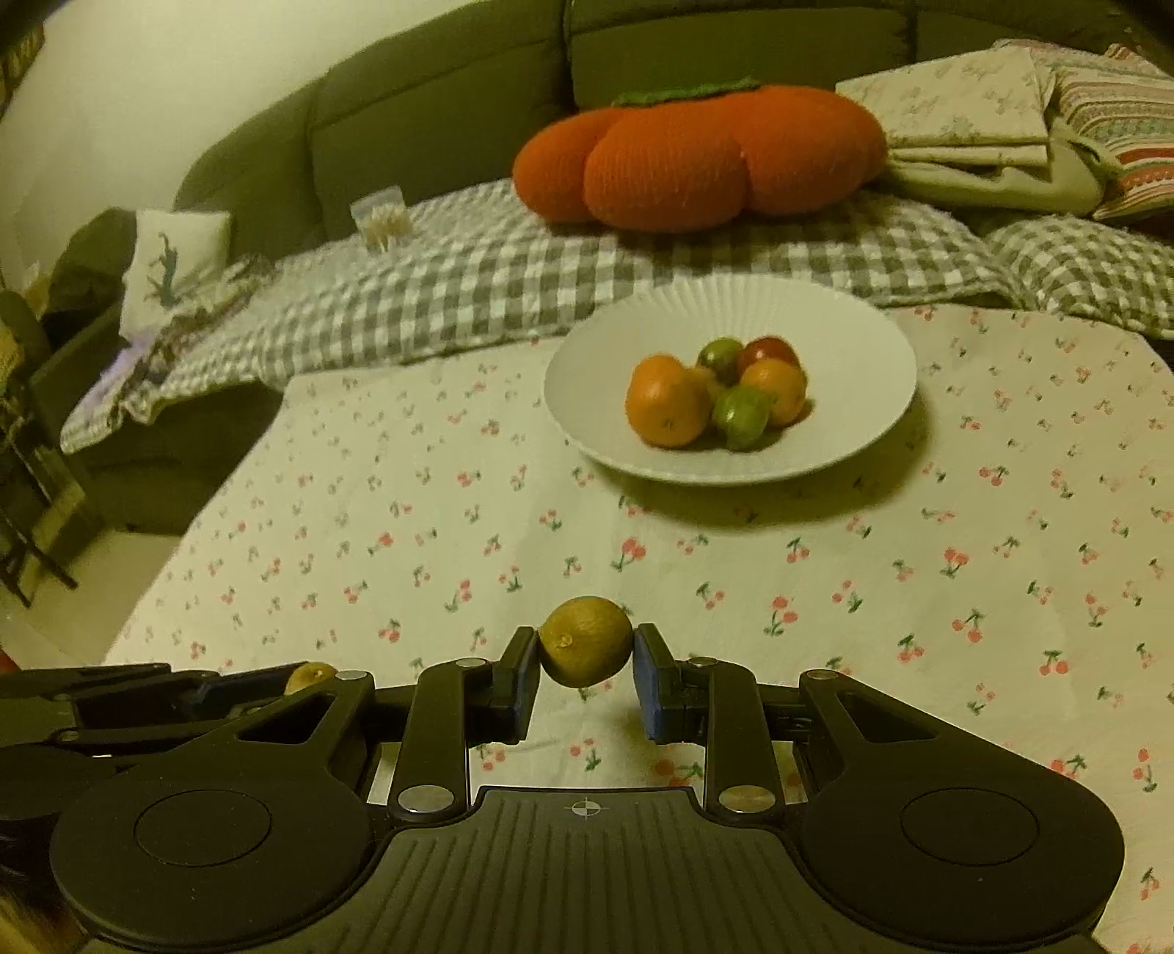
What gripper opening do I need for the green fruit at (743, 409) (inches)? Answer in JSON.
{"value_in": 1}

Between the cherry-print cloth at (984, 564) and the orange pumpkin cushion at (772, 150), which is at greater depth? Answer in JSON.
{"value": "orange pumpkin cushion"}

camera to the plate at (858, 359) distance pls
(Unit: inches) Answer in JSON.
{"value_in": 11}

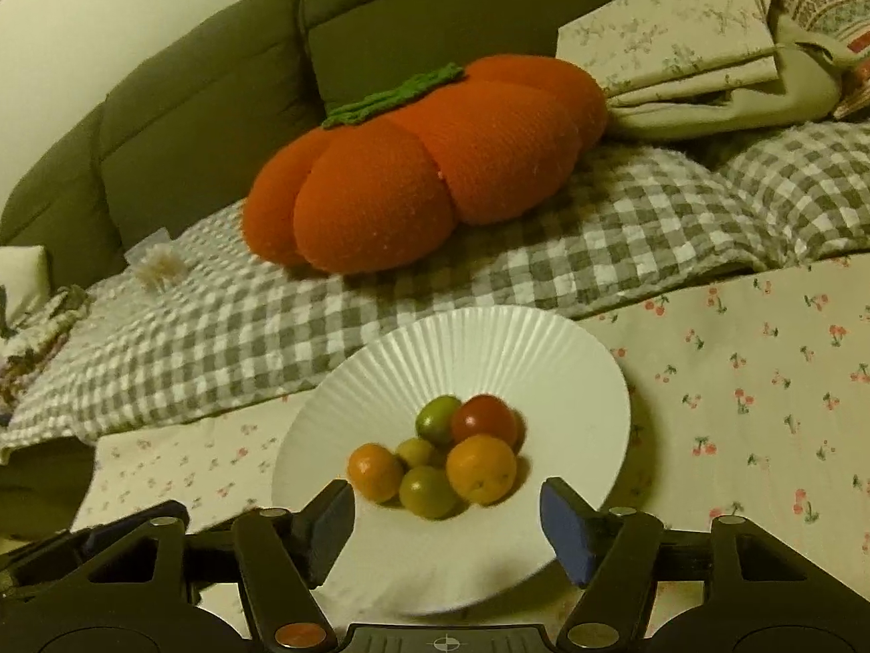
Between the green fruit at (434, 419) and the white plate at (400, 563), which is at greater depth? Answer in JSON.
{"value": "green fruit"}

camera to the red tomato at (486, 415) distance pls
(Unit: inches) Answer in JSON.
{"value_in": 11}

